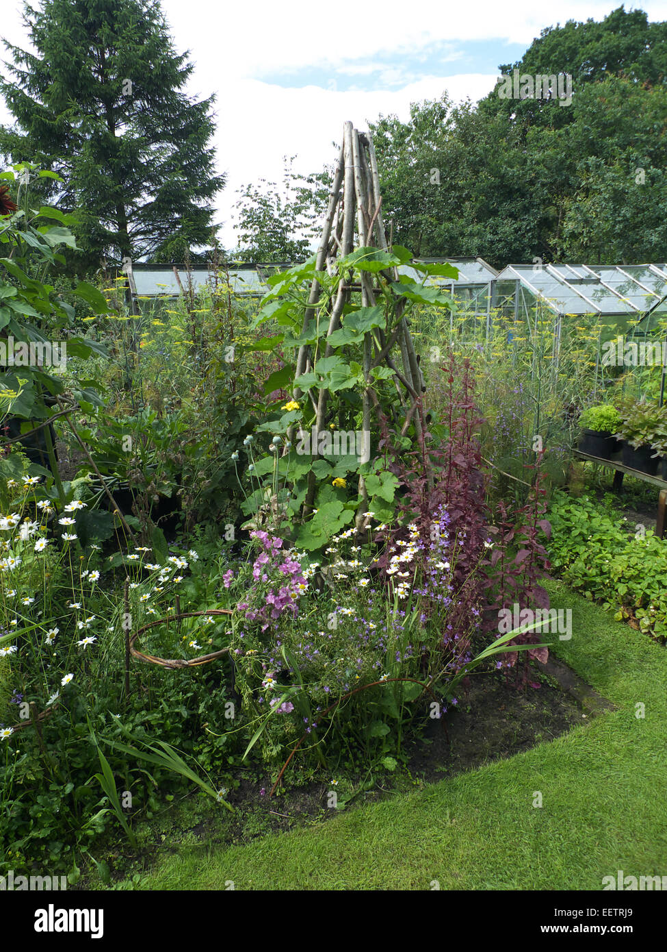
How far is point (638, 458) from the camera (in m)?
4.543
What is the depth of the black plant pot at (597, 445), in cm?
503.5
